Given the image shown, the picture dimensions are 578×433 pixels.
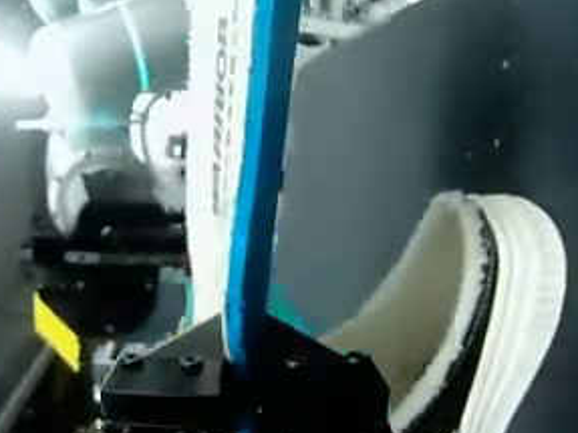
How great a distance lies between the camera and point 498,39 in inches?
8.14

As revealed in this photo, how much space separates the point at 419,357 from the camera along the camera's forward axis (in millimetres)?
174

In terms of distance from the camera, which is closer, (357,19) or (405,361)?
(405,361)

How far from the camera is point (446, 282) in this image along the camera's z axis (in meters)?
0.175

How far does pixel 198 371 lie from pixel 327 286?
421mm

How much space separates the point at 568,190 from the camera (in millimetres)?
162

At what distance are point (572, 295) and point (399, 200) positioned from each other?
0.188 metres

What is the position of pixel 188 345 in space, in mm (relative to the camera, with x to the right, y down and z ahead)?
(-22, 30, 94)

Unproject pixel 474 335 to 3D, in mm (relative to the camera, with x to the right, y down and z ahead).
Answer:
(76, 50, 159)

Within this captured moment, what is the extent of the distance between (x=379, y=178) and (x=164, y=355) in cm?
31.4

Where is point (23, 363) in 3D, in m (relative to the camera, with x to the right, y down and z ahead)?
(-2.975, 1.802, 4.015)

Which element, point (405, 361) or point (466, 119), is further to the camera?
point (466, 119)

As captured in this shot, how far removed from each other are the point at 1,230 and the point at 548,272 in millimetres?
4593

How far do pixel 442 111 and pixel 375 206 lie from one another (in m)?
0.126

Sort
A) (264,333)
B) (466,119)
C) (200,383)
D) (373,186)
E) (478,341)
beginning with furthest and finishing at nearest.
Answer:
(373,186) → (466,119) → (478,341) → (264,333) → (200,383)

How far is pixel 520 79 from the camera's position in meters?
0.192

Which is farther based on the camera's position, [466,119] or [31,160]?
[31,160]

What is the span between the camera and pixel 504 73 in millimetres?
205

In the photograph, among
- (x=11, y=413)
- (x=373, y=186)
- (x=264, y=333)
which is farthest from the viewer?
(x=11, y=413)

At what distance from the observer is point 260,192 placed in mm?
84

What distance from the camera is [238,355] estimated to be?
9.2cm

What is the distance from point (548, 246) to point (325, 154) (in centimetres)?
39.4

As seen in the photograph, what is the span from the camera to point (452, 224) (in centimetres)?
17.8
